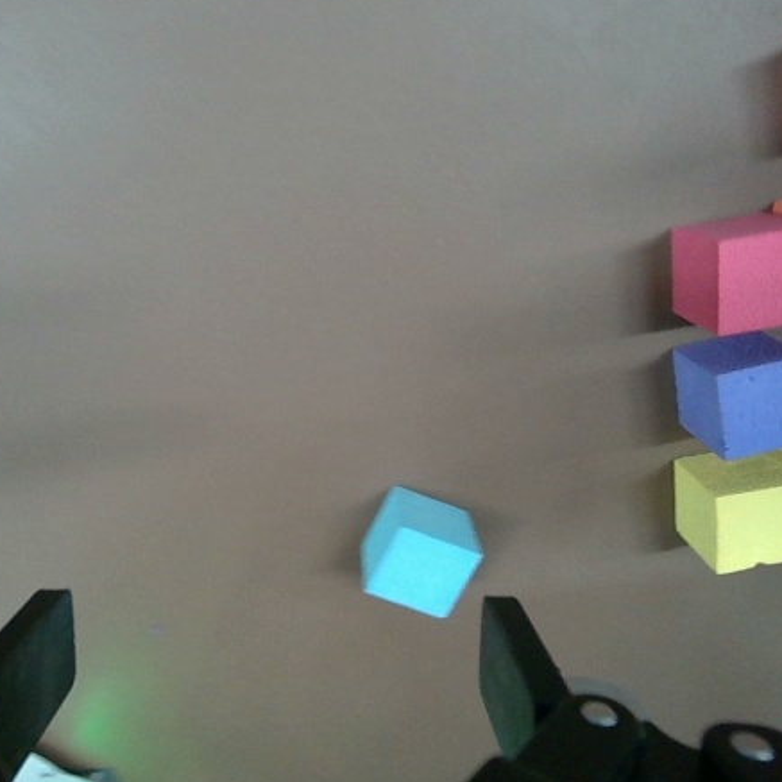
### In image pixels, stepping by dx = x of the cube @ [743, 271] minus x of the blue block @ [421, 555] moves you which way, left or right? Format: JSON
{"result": "right"}

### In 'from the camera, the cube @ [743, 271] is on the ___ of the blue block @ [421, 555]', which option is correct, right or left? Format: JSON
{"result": "right"}

